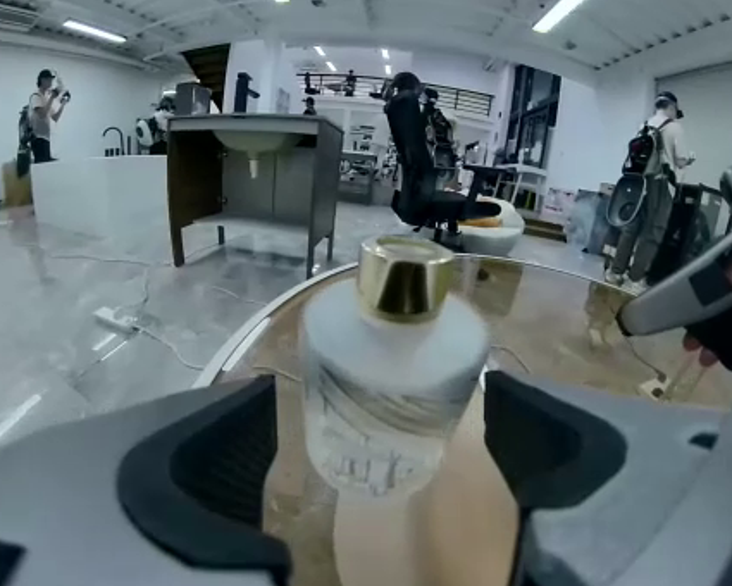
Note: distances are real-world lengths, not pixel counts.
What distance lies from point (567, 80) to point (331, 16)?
463.6cm

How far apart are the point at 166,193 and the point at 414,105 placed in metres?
2.130

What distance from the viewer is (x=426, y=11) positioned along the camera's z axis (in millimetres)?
2183

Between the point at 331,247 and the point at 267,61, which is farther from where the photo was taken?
the point at 267,61

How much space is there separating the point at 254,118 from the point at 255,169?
0.304 metres

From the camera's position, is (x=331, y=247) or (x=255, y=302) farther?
(x=331, y=247)

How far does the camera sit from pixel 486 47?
8.514ft

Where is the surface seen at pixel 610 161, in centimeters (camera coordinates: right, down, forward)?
(363.4, -182.2, 257.3)

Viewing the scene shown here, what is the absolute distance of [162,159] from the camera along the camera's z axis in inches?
66.70

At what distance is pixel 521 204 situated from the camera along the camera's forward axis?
447.2 cm

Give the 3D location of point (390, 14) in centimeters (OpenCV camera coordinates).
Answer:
(26.6, -385.9, 237.8)

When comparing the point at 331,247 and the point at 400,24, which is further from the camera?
the point at 400,24

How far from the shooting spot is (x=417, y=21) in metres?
2.464

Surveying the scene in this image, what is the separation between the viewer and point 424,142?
113.0cm

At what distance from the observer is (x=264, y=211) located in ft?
4.848

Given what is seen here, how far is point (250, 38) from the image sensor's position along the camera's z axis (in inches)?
110.89

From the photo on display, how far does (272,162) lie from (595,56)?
4.799m

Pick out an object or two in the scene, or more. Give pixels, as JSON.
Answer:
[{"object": "container", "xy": [391, 367]}]
